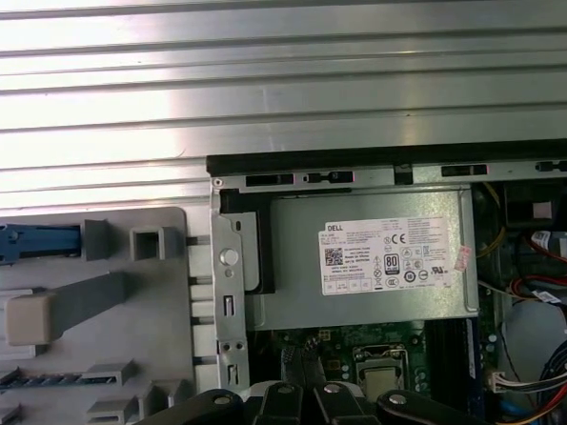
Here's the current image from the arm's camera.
The spot at pixel column 252, row 164 and the spot at pixel column 146, row 211 differ in depth, and the closer of them is the spot at pixel column 252, row 164.
The spot at pixel column 98, row 319 and the spot at pixel column 313, row 266 differ in depth, and the closer of them is the spot at pixel column 313, row 266.
The spot at pixel column 39, row 316 and the spot at pixel column 552, row 250 differ in depth, and the closer of them is the spot at pixel column 39, row 316.
The spot at pixel column 50, row 293 is at a depth of two hundred thirty-eight millimetres.
The vector from the spot at pixel column 313, row 266 to the spot at pixel column 146, row 211 has a length of two hundred nineteen millimetres.
